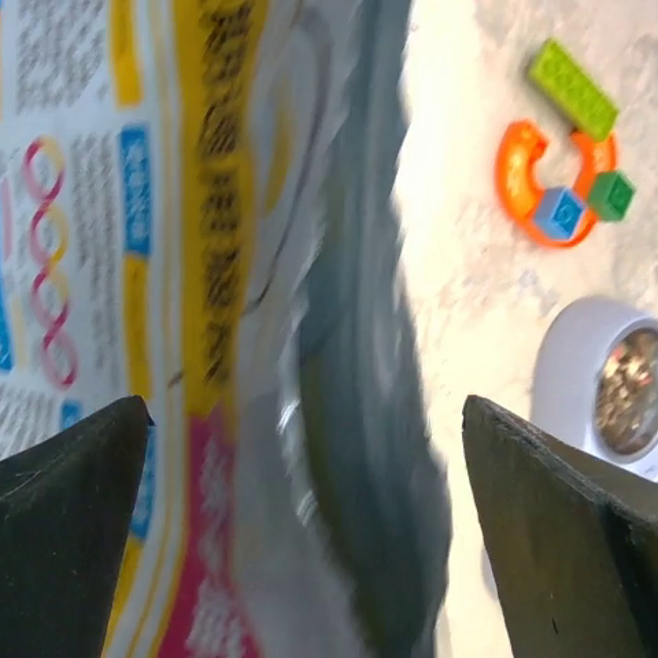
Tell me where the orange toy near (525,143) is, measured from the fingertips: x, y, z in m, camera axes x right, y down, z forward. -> (0.175, -0.182, 0.325)
